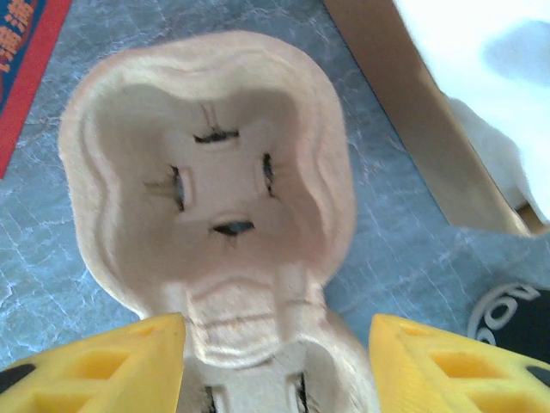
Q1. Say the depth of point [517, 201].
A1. The camera is 148 mm from point [517, 201].

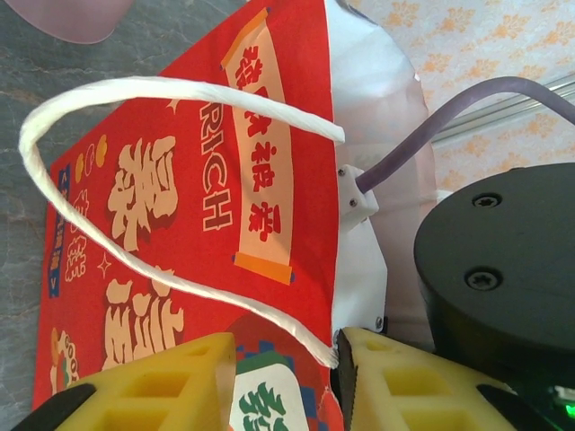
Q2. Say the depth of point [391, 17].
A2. The camera is 589 mm from point [391, 17].

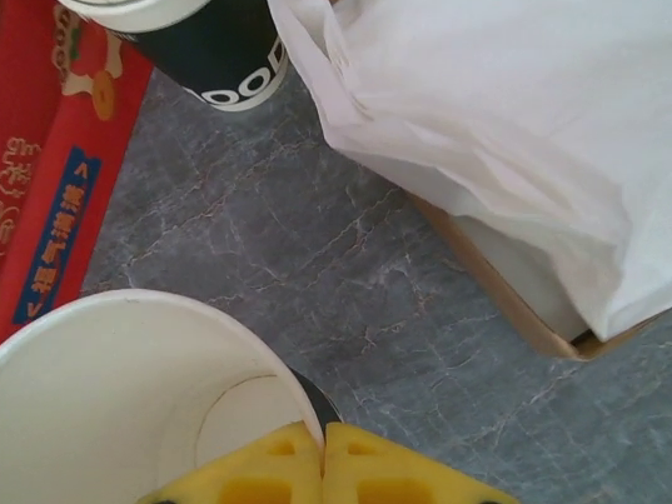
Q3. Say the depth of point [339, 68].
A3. The camera is 193 mm from point [339, 68].

